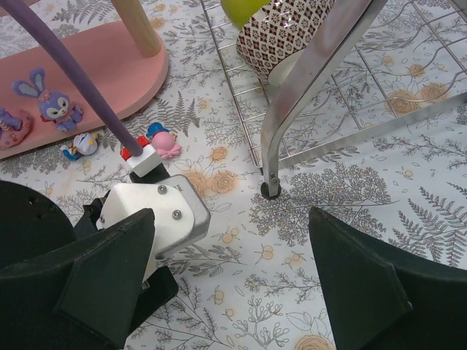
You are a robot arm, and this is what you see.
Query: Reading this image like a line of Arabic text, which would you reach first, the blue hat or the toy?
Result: the blue hat
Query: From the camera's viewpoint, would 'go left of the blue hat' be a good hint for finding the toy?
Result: yes
